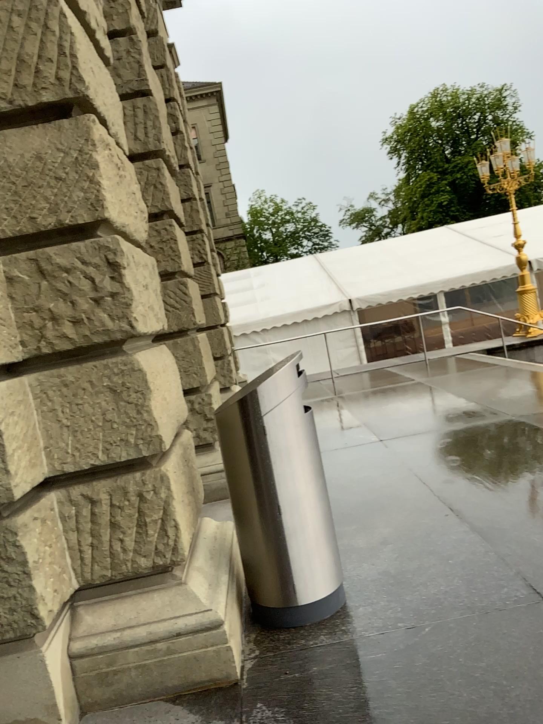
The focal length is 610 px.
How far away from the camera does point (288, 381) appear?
115 inches

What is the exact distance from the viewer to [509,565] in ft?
10.1

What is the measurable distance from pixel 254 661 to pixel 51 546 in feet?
3.34

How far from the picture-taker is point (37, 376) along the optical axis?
2.56 m

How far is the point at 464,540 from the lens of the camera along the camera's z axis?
3.47m

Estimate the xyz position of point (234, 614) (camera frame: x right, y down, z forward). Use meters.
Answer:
(-0.18, 1.19, 2.83)

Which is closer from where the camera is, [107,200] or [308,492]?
[107,200]

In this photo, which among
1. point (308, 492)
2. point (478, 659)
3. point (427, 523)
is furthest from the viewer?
point (427, 523)

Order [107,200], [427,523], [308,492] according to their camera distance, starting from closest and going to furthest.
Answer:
1. [107,200]
2. [308,492]
3. [427,523]

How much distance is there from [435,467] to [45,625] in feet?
11.1

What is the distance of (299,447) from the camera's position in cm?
293

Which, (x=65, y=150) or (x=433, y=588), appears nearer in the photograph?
(x=65, y=150)

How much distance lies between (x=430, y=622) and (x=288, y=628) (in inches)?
25.9

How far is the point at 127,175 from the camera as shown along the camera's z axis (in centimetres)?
296

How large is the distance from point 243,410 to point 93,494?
762 mm

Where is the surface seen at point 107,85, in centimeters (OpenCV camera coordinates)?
(-85, -141, 310)

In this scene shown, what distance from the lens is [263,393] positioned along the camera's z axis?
2.84 meters

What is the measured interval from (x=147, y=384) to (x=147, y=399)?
3.0 inches

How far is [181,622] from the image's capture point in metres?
2.55

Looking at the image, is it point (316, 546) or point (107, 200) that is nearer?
point (107, 200)

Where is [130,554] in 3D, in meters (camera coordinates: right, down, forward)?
(-0.62, 0.84, 2.63)

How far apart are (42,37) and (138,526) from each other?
6.79 ft

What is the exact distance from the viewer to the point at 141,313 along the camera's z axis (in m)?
2.67
